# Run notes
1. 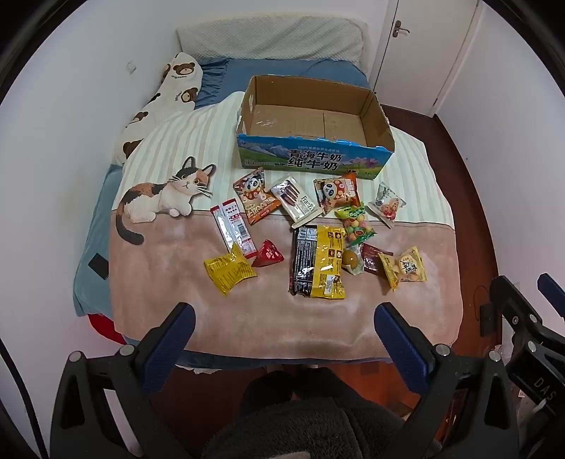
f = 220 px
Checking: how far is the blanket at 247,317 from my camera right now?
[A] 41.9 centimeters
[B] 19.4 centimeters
A
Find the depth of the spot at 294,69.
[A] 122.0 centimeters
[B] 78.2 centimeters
A
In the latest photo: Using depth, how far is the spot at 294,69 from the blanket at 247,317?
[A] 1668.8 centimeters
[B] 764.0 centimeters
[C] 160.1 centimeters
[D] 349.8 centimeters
C
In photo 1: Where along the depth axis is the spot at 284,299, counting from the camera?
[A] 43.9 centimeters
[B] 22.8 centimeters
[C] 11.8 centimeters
A
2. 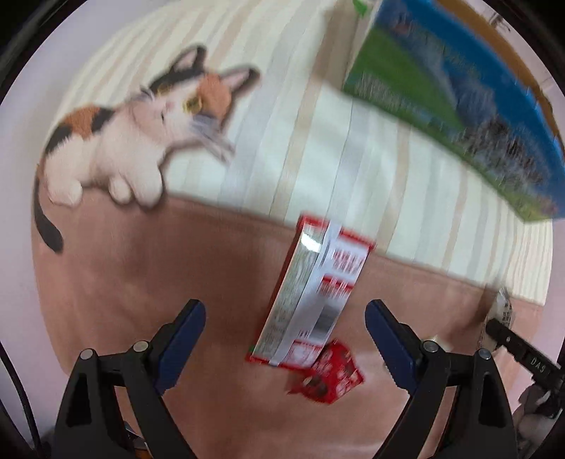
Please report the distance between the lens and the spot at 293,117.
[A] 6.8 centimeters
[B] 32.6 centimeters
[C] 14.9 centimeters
C
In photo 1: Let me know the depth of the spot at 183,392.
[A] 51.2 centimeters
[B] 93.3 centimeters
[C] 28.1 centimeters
B
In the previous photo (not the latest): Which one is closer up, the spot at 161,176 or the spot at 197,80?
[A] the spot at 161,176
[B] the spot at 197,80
A
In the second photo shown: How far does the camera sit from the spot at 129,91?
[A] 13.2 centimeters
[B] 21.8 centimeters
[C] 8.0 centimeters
A
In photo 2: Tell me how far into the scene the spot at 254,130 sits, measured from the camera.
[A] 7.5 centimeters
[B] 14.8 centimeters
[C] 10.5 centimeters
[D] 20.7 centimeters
B
